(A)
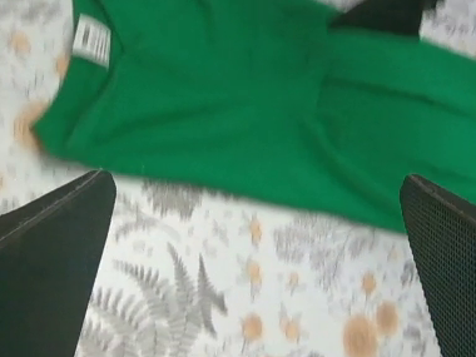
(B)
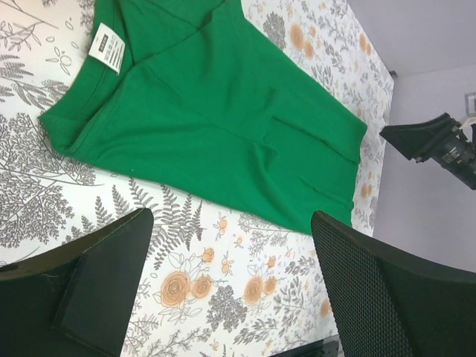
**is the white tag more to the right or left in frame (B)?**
left

